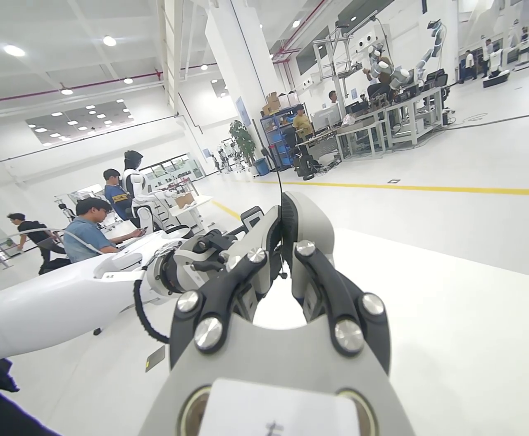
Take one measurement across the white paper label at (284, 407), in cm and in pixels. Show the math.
Actual span: about 3.7 cm
Edge pixels: (206, 407), (355, 407)
Span in pixels = 355 - 206 = 149 px
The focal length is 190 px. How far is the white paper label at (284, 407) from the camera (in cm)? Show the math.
Depth = focal length * actual span / span in pixels = 190 * 3.7 / 149 = 4.7 cm
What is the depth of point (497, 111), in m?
3.17
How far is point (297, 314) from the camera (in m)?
0.44
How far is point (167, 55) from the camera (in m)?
4.79
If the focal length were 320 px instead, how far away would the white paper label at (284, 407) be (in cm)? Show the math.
Depth = focal length * actual span / span in pixels = 320 * 3.7 / 149 = 7.9 cm
